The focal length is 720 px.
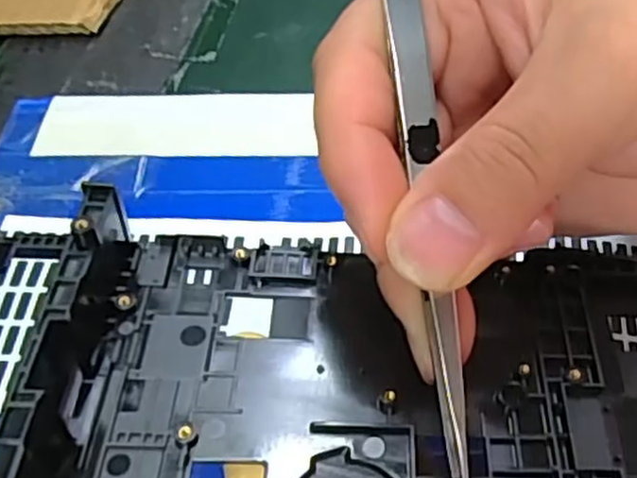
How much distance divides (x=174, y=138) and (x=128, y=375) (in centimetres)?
14.4

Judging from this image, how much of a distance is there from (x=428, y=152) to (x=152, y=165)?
157 millimetres

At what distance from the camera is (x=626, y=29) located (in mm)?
119

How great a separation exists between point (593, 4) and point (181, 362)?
104 millimetres

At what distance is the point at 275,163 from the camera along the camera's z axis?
26.1 centimetres

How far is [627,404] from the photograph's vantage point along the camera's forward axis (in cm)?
14.0

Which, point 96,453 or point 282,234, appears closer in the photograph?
point 96,453

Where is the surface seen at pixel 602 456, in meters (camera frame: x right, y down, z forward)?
(0.054, 0.041, 0.133)

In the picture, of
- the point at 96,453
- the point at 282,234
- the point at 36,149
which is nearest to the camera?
the point at 96,453

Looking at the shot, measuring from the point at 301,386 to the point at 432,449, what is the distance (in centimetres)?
2.8

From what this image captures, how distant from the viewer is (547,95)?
11.9 centimetres

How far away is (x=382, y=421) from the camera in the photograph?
0.138m

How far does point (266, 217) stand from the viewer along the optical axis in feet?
0.801

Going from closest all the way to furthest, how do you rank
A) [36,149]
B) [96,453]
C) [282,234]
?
[96,453], [282,234], [36,149]

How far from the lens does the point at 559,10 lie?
13.0cm

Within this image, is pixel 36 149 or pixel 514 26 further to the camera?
pixel 36 149

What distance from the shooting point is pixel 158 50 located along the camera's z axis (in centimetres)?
30.9

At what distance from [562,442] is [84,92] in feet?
0.782

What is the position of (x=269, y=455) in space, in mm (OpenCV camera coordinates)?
(-8, 38, 135)

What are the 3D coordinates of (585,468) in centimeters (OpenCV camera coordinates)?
(5.0, 4.2, 13.0)

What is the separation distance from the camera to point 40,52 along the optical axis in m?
0.318

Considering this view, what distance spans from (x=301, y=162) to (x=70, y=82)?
0.110 m
